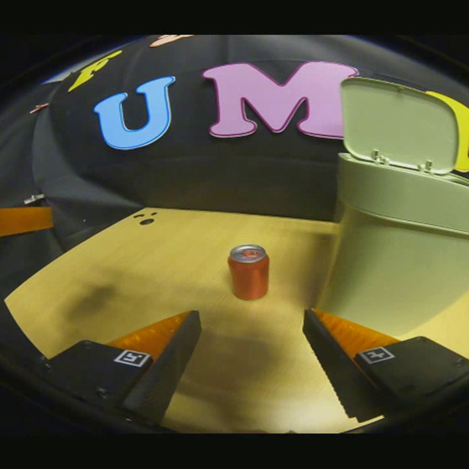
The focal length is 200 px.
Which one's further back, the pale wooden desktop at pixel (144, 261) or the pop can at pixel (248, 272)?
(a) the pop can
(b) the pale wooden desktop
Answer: b
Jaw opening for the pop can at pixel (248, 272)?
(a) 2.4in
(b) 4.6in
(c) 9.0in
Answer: a
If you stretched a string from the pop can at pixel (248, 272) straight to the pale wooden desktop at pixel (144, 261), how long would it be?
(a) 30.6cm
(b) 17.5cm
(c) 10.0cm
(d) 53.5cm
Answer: a
